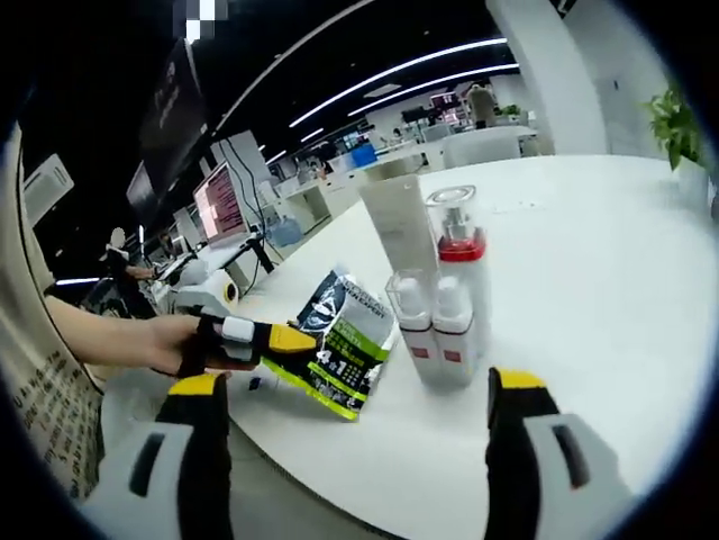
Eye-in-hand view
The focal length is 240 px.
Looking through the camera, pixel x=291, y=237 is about 355.7 cm away.
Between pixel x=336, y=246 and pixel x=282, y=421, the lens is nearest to pixel x=282, y=421.
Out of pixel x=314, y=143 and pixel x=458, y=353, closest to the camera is pixel x=458, y=353.
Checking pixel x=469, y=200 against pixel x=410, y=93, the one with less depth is pixel x=469, y=200.
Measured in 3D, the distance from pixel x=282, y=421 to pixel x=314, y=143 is 583.1 cm.
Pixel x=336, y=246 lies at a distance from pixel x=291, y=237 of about 308.8 cm.
